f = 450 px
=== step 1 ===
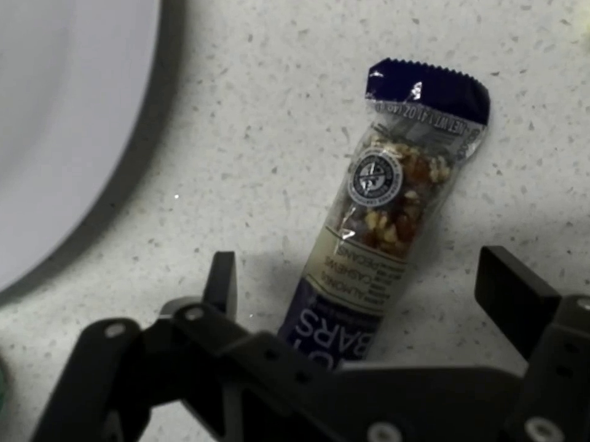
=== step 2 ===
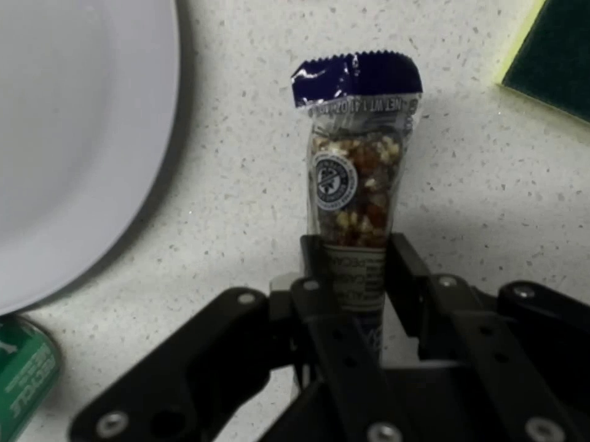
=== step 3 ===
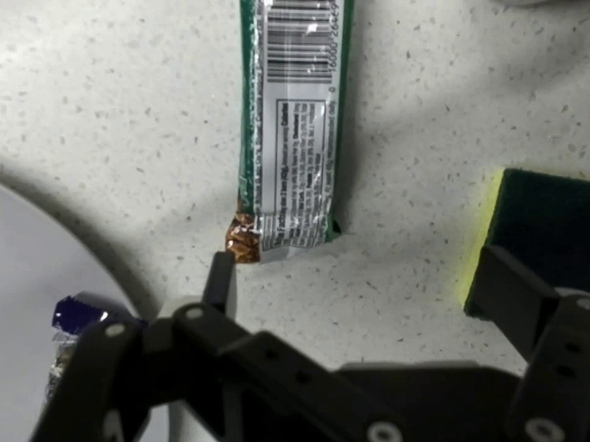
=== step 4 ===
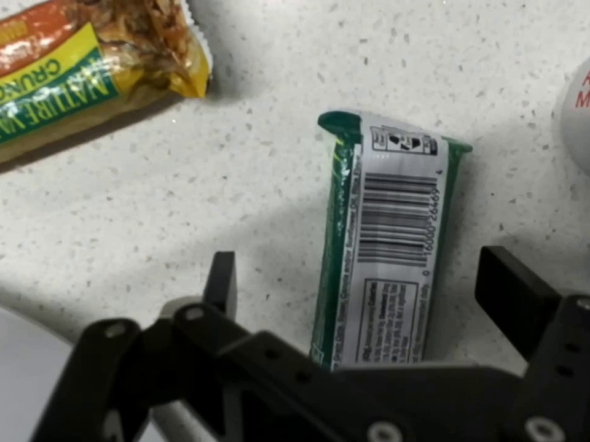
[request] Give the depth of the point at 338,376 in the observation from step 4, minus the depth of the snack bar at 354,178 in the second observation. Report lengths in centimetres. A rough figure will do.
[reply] -6
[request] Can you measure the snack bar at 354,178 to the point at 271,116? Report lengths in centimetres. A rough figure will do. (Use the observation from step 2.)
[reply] 9
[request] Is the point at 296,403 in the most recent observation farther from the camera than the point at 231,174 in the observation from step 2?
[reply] no
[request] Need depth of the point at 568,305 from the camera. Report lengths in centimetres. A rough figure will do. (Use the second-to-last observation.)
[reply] 12
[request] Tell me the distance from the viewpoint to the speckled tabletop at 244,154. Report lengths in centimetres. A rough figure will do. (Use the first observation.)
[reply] 17
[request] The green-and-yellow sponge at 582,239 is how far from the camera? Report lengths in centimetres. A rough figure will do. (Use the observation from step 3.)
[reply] 21
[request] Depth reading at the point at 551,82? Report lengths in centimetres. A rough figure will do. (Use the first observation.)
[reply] 17
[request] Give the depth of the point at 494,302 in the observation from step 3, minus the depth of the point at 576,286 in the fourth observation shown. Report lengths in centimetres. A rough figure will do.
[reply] -4
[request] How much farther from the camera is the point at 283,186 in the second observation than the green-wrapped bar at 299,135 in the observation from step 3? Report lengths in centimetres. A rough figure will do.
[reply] 4
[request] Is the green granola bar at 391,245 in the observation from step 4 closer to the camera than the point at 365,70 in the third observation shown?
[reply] yes
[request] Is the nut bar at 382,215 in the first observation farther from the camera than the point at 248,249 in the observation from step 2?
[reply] no
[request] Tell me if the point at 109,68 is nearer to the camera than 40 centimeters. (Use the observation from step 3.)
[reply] yes
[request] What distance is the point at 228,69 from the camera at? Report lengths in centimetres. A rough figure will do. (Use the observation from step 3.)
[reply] 19
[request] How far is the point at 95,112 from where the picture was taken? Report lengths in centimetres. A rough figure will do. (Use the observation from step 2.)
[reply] 21
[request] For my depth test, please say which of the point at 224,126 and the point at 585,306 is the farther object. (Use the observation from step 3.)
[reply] point at 224,126
